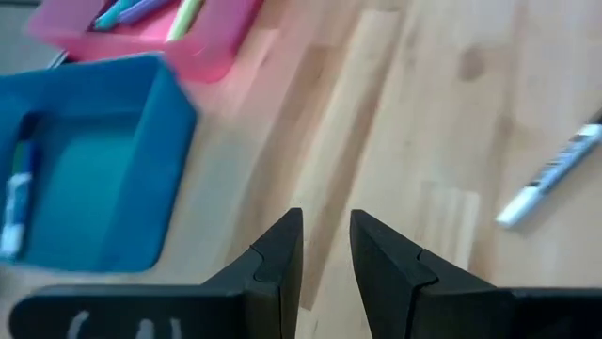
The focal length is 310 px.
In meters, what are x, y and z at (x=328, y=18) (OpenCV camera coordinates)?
(0.027, -0.161, 0.317)

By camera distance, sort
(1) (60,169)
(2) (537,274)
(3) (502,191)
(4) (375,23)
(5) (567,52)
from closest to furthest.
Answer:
(2) (537,274) < (3) (502,191) < (5) (567,52) < (4) (375,23) < (1) (60,169)

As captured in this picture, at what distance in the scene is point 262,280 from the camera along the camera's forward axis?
0.195 ft

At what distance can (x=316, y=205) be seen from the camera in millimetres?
238

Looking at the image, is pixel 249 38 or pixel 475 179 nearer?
pixel 475 179

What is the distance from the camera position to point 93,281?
27.0 centimetres

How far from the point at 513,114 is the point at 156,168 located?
0.924ft

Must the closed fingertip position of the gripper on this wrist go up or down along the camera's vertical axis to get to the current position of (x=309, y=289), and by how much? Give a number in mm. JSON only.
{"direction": "down", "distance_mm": 63}

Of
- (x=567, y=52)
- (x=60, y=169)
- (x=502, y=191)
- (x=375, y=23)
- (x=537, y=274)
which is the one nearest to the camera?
(x=537, y=274)

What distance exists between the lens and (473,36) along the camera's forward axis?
0.858 ft

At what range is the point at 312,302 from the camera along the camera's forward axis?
211 mm

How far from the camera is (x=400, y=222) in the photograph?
8.53 inches

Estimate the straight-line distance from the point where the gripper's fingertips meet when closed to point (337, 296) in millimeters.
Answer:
119

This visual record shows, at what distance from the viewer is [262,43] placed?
1.075 ft

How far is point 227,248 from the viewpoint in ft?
0.802

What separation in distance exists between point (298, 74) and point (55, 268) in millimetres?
263

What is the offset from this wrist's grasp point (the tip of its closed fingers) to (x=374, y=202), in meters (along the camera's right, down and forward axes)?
(0.043, 0.004, 0.117)

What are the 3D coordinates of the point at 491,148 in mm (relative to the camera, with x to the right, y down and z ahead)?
(137, -18, 220)

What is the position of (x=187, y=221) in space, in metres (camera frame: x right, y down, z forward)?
(-0.100, 0.043, 0.265)

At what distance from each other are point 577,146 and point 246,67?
284mm

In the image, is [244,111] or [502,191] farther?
[244,111]

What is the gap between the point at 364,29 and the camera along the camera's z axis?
298 mm

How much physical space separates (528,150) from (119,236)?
297 millimetres

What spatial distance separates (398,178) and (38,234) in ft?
1.159

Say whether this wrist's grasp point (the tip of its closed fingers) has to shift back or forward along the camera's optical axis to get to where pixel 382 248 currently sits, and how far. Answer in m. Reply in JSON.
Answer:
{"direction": "back", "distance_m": 0.034}

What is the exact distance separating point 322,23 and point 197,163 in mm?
192

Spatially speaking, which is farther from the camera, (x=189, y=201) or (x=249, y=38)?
(x=249, y=38)
